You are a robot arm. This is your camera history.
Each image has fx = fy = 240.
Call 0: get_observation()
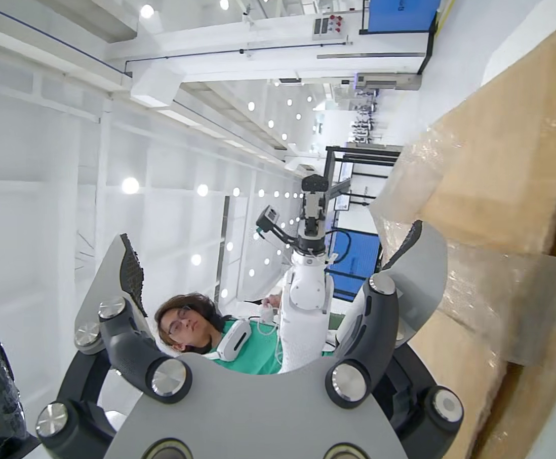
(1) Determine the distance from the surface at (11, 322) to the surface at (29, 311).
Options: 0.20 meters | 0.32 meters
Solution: 0.20 meters
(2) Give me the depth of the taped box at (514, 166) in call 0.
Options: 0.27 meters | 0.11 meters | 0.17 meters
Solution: 0.11 meters
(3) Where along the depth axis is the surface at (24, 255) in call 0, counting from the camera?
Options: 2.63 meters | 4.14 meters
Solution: 2.63 meters
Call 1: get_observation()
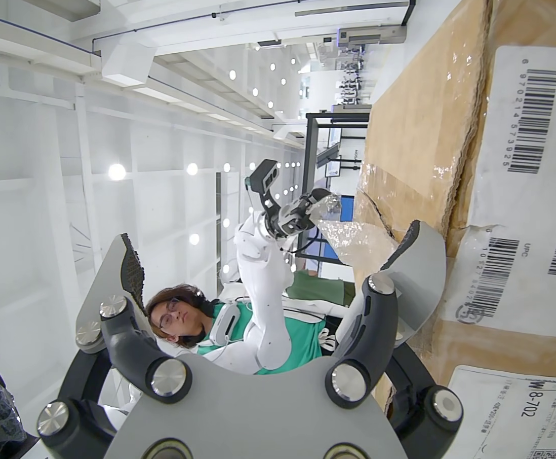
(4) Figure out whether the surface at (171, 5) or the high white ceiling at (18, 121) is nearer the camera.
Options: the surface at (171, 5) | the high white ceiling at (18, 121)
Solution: the high white ceiling at (18, 121)
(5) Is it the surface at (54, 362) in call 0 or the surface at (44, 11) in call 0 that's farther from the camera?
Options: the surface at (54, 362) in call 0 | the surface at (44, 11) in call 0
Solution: the surface at (54, 362) in call 0
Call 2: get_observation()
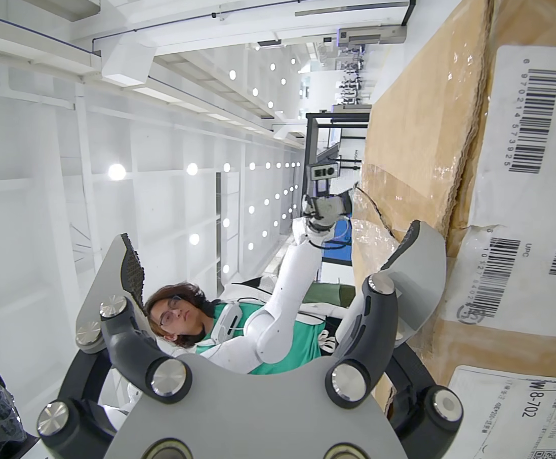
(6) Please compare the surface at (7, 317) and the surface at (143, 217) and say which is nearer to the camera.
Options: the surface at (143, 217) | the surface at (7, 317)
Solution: the surface at (7, 317)
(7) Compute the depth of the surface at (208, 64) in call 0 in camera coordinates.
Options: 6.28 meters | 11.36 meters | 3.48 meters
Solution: 3.48 meters
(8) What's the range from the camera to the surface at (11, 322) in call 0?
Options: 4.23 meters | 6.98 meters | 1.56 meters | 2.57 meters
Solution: 2.57 meters
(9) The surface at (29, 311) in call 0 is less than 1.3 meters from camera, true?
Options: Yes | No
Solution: No
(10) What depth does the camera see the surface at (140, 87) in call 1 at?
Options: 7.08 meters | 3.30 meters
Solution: 3.30 meters
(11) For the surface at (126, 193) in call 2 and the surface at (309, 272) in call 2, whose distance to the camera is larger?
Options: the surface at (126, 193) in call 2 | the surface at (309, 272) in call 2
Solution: the surface at (126, 193) in call 2
